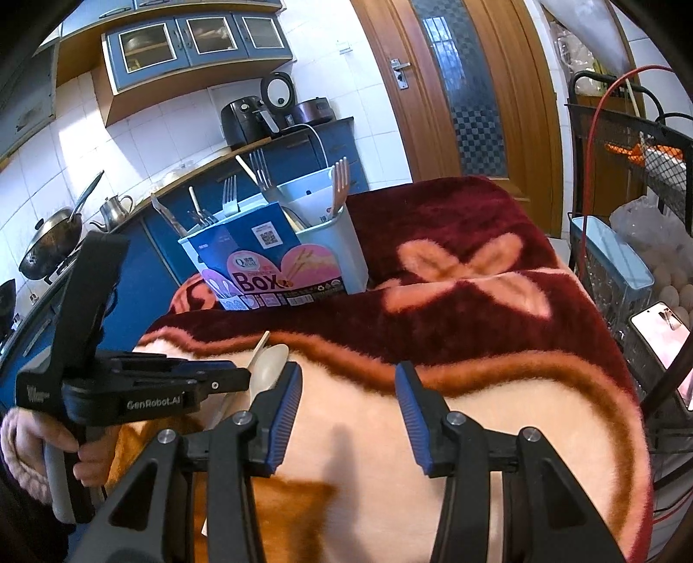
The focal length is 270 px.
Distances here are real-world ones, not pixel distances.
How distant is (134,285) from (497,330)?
2.762 feet

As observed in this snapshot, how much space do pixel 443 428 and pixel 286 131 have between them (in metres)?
1.37

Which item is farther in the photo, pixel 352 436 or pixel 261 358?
pixel 261 358

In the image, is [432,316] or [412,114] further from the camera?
[412,114]

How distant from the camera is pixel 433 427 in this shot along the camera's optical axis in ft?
0.25

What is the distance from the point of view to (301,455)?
0.461ft

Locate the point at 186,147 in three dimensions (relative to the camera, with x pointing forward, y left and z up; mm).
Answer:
(1023, 831, 794)

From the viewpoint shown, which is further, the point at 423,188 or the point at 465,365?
the point at 423,188

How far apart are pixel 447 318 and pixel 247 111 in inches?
51.24

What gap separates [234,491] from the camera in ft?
0.16

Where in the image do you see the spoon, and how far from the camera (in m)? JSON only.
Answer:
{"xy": [271, 364], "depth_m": 0.205}

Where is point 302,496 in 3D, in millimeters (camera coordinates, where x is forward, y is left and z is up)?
(118, 25, -110)

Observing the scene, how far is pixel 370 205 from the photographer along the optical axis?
16.98 inches

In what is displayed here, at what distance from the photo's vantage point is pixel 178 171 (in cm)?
88.0

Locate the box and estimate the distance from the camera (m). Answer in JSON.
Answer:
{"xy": [277, 256], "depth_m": 0.226}

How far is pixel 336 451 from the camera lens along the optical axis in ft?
0.45

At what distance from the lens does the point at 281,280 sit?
0.24 metres

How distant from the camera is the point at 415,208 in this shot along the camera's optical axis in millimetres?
367

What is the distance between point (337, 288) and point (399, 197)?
26.1 cm
